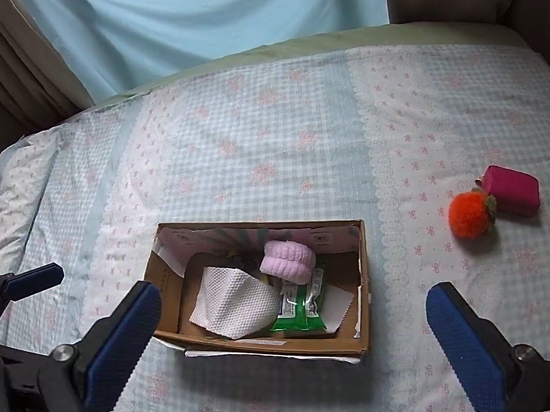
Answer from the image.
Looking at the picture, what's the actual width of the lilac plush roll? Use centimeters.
6.8 centimeters, roughly.

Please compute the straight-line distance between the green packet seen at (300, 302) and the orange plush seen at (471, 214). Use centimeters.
27.3 centimeters or so.

